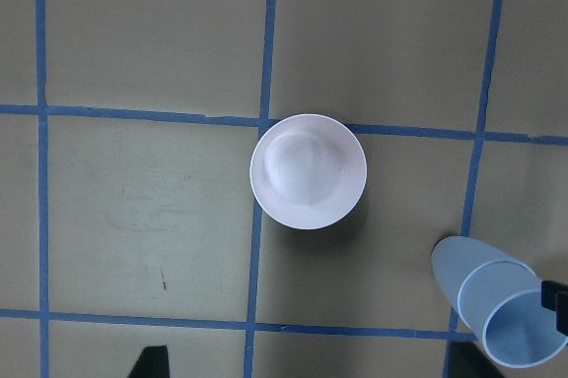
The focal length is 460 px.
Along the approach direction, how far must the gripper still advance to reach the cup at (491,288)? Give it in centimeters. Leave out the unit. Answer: 22.6
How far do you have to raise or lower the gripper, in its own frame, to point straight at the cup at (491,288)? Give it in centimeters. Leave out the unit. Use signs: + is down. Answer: 5.2
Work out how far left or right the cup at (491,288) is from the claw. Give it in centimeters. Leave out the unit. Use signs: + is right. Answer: 17.7
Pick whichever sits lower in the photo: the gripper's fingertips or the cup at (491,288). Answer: the gripper's fingertips
